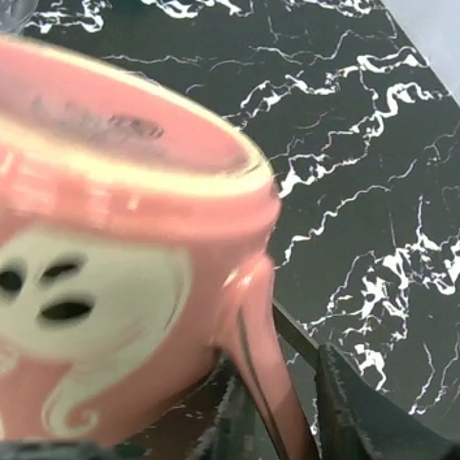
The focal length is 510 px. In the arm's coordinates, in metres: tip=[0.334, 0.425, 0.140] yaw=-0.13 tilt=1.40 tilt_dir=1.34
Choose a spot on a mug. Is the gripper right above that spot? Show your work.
Mug: at (73, 220)
Spot straight below the gripper: (156, 438)
Offset right in the image: about -0.065 m
Offset up in the image: about 0.000 m
Image right, in the arm's axes = (cos(yaw), sin(yaw)) = (cos(-0.13), sin(-0.13)) = (0.992, -0.130)
Image up, in the arm's axes = (-sin(yaw), cos(yaw)) = (0.130, 0.992)
Move = offset right * image right + offset up * image up = -0.065 * (0.992, -0.130) + 0.000 * (0.130, 0.992) = (-0.064, 0.008) m
Target = tip + move = (0.334, 0.425) + (-0.064, 0.008) = (0.270, 0.433) m
Length of the move = sqrt((-0.064)^2 + 0.008^2) = 0.064 m
Lined up (within 0.02 m)? 0.064 >= 0.02, so no
